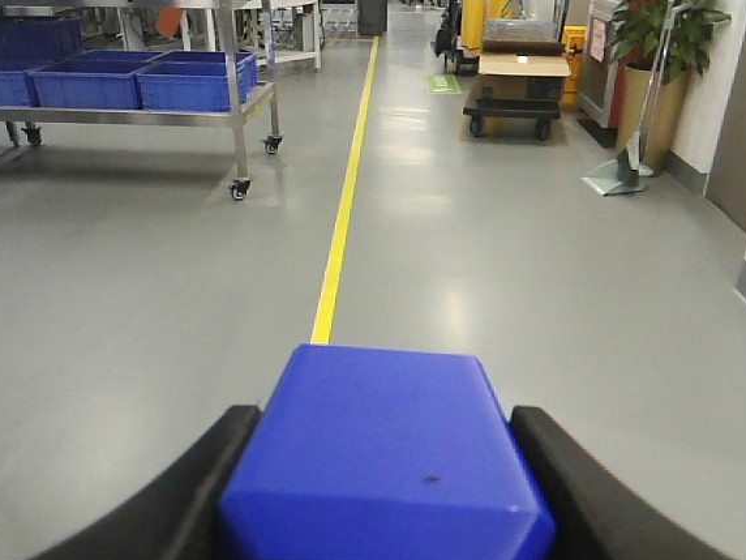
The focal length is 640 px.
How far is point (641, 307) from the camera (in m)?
2.201
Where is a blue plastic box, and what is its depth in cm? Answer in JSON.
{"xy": [384, 503], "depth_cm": 8.9}
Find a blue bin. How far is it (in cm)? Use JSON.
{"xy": [73, 84], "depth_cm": 289.8}
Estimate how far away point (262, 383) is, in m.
1.802
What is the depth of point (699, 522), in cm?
139.7
